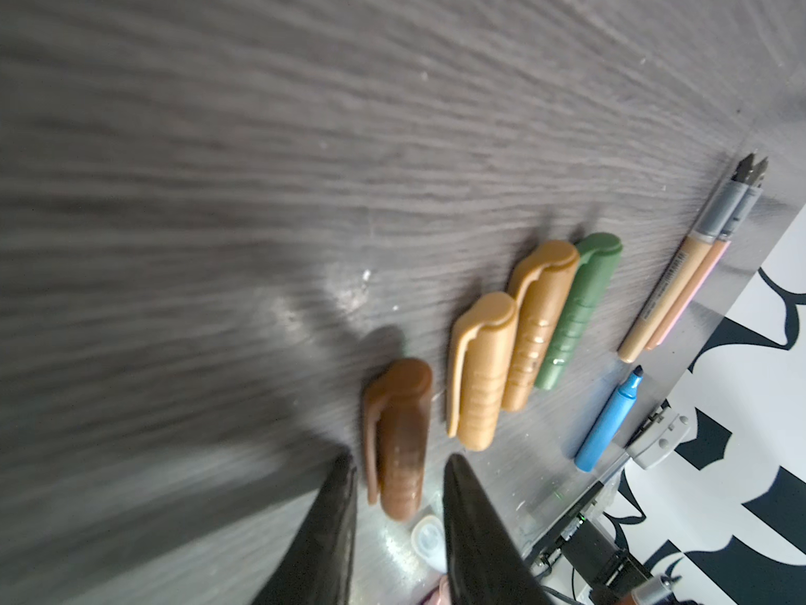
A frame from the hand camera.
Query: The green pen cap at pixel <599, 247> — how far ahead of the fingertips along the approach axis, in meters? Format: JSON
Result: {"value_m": 0.039}
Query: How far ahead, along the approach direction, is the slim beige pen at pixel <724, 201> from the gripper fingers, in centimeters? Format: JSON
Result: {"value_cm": 11.4}
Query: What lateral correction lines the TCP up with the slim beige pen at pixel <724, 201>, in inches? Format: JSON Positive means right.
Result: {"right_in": 6.7}
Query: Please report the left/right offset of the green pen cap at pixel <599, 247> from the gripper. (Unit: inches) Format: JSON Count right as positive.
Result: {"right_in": 2.5}
